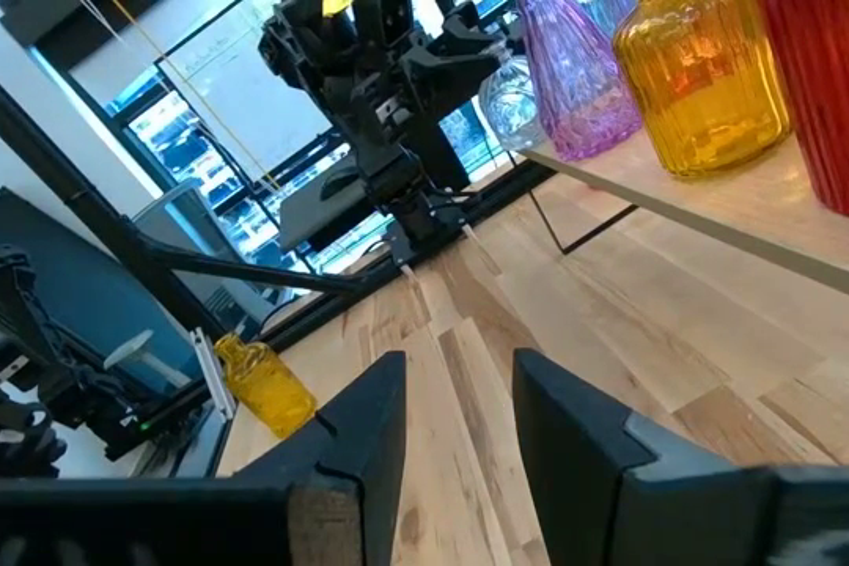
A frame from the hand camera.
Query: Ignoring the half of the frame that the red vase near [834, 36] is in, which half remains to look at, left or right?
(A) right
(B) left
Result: B
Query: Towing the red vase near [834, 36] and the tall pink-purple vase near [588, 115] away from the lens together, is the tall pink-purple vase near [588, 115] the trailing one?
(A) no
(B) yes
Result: A
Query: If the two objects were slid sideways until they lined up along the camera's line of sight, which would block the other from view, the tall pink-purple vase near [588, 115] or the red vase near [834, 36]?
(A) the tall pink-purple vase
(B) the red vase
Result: B
